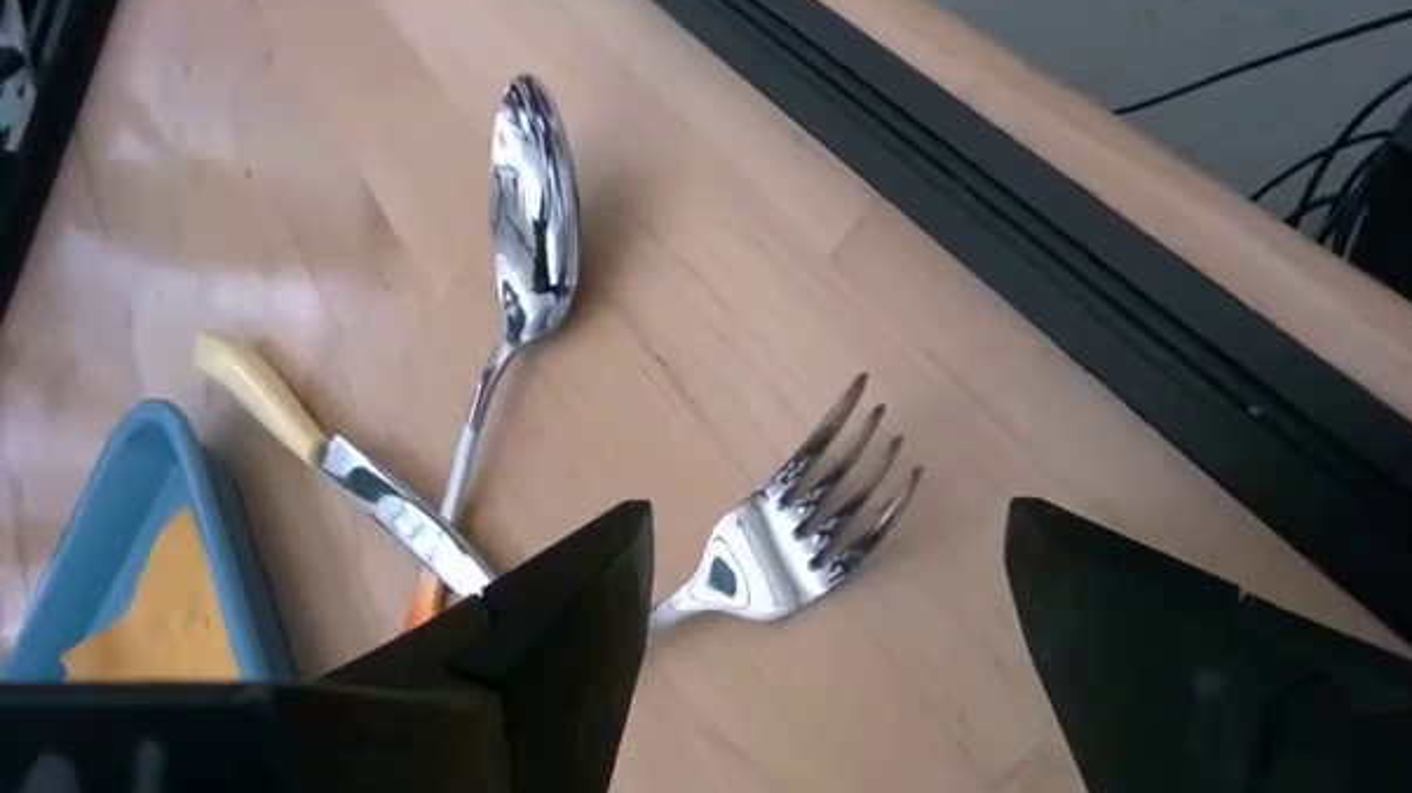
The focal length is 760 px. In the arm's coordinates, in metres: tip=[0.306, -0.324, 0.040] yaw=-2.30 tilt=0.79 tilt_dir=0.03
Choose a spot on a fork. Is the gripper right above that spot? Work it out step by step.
Fork: pixel (808, 524)
Where the gripper would land: (926, 529)
Error right in the image ≈ -0.025 m
Error up in the image ≈ 0.001 m
Image right, in the arm's axes = (cos(yaw), sin(yaw)) = (cos(-2.30), sin(-2.30)) = (-0.666, -0.746)
Image up, in the arm's axes = (-sin(yaw), cos(yaw)) = (0.746, -0.666)
Move = error right × image right + error up × image up = -0.025 × (-0.666, -0.746) + 0.001 × (0.746, -0.666) = (0.017, 0.018) m
Goal = tip + move = (0.306, -0.324) + (0.017, 0.018) = (0.323, -0.306) m
Length of the move = √(0.017² + 0.018²) = 0.025 m
Lined up (within 0.02 m)? 0.025 ≥ 0.02, so no
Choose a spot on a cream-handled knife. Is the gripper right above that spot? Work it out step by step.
Cream-handled knife: pixel (296, 418)
Where the gripper would land: (926, 529)
Error right in the image ≈ -0.230 m
Error up in the image ≈ 0.038 m
Image right, in the arm's axes = (cos(yaw), sin(yaw)) = (cos(-2.30), sin(-2.30)) = (-0.666, -0.746)
Image up, in the arm's axes = (-sin(yaw), cos(yaw)) = (0.746, -0.666)
Move = error right × image right + error up × image up = -0.230 × (-0.666, -0.746) + 0.038 × (0.746, -0.666) = (0.182, 0.146) m
Goal = tip + move = (0.306, -0.324) + (0.182, 0.146) = (0.488, -0.178) m
Length of the move = √(0.182² + 0.146²) = 0.233 m
Lined up (within 0.02 m)? 0.233 ≥ 0.02, so no
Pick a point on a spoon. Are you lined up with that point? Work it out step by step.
Spoon: pixel (528, 172)
Where the gripper would land: (926, 529)
Error right in the image ≈ -0.085 m
Error up in the image ≈ 0.083 m
Image right, in the arm's axes = (cos(yaw), sin(yaw)) = (cos(-2.30), sin(-2.30)) = (-0.666, -0.746)
Image up, in the arm's axes = (-sin(yaw), cos(yaw)) = (0.746, -0.666)
Move = error right × image right + error up × image up = -0.085 × (-0.666, -0.746) + 0.083 × (0.746, -0.666) = (0.119, 0.008) m
Goal = tip + move = (0.306, -0.324) + (0.119, 0.008) = (0.425, -0.316) m
Length of the move = √(0.119² + 0.008²) = 0.119 m
Lined up (within 0.02 m)? 0.119 ≥ 0.02, so no
